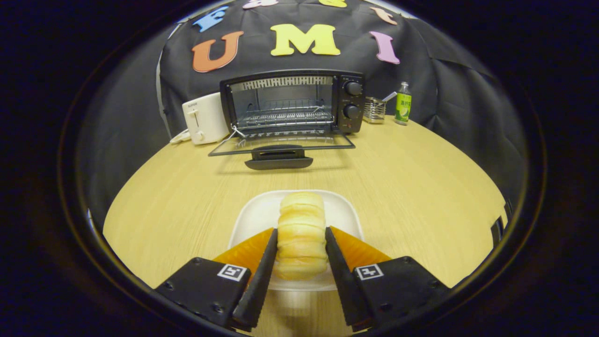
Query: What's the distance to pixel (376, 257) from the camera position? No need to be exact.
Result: approx. 81 millimetres
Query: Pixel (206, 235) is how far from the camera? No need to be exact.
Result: approx. 148 millimetres
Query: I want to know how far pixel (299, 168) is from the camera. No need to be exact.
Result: approx. 256 millimetres
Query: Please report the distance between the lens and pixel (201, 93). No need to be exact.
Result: approx. 534 millimetres
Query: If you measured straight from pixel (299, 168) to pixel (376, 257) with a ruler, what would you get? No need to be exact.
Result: approx. 199 millimetres
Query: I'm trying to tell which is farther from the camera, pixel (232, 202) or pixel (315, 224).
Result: pixel (232, 202)
